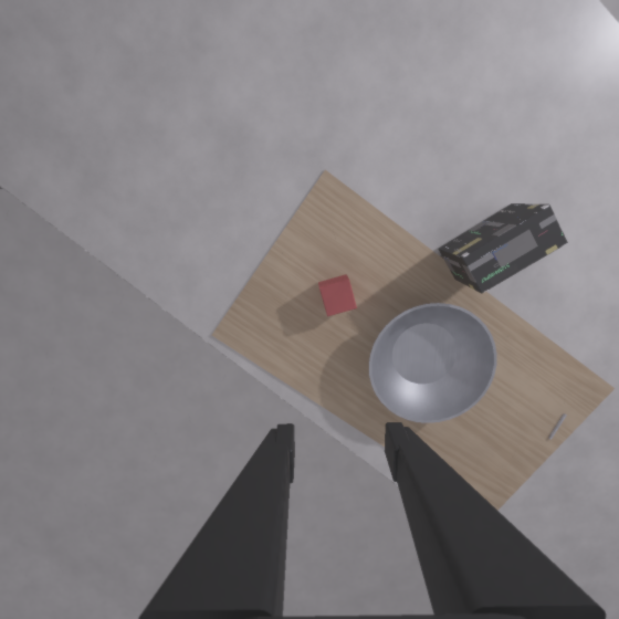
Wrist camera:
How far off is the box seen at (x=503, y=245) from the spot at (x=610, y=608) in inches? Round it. Around 23 in
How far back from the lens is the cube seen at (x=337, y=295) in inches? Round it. Around 17 in
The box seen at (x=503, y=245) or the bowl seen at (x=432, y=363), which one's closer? The box
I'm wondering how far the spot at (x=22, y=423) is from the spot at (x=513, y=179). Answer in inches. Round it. Around 53 in
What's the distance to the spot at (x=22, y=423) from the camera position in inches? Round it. Around 47 in
